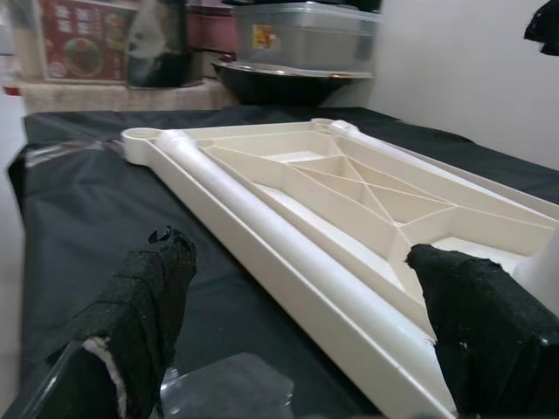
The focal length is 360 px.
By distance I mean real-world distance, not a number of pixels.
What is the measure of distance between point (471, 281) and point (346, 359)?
14.1cm

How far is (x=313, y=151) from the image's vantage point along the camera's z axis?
0.55 m

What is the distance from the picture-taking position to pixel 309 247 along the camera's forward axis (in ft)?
0.86

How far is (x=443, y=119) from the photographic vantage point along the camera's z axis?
0.81m

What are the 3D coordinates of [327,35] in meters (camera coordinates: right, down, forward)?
(0.096, -0.389, 0.792)

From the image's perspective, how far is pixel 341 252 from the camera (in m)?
0.27

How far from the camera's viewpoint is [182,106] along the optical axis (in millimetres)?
994

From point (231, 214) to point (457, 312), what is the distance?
0.761ft

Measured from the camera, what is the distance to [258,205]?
30.9 centimetres

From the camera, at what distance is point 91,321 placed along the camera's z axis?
6.2 cm

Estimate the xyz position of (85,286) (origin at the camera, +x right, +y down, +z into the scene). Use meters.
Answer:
(-0.137, 0.053, 0.245)

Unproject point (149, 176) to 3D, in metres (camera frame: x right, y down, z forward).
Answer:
(-0.156, -0.038, 0.414)

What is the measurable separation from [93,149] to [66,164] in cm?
5.6

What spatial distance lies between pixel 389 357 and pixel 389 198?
0.701 ft

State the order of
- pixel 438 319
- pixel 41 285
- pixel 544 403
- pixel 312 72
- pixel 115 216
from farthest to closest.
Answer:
pixel 312 72
pixel 115 216
pixel 41 285
pixel 438 319
pixel 544 403

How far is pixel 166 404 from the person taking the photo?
0.586 ft

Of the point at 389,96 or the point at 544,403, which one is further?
the point at 389,96

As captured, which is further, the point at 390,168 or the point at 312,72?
the point at 312,72

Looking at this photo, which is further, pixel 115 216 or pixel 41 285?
pixel 115 216

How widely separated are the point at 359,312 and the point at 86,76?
3.014 ft

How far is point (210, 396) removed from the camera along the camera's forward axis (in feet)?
0.60

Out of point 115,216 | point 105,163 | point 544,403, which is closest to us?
point 544,403

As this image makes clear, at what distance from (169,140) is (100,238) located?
0.525 feet
